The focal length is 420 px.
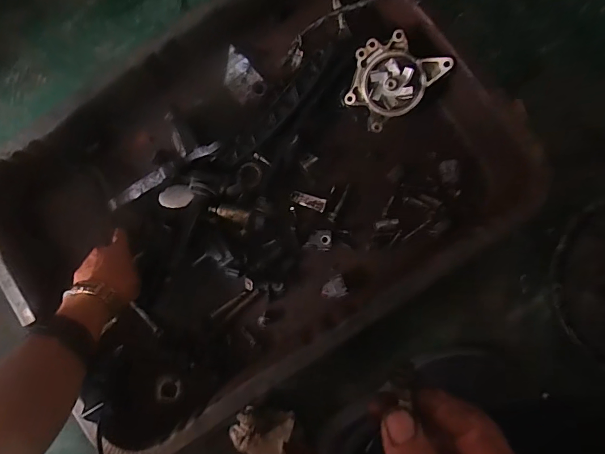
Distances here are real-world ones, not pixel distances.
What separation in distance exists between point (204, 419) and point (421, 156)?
1.426ft

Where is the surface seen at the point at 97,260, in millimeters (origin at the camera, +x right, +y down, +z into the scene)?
(-247, 41, 489)

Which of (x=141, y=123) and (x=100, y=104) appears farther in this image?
(x=141, y=123)

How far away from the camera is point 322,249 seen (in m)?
0.58

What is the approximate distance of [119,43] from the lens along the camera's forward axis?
611 millimetres

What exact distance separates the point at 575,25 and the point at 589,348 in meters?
0.42

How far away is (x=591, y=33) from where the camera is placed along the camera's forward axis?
0.59 meters

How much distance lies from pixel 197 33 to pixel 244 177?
19.9cm

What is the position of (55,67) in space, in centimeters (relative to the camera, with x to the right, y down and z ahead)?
(-37.2, -23.9, 60.8)

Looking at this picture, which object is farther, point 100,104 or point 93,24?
point 93,24

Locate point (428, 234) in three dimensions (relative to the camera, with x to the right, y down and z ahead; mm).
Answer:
(166, 9, 568)

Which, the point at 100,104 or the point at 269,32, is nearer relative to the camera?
the point at 100,104

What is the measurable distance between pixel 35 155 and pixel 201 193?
22.1cm

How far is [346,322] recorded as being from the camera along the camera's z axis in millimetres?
493

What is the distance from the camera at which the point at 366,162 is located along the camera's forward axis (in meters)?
0.59

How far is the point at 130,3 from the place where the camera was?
61.4 centimetres

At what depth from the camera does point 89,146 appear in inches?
22.67

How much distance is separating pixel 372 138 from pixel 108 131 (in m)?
0.37

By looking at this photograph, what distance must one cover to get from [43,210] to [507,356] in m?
0.70

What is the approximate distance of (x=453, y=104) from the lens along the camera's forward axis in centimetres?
56.4

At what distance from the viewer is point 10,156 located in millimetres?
512
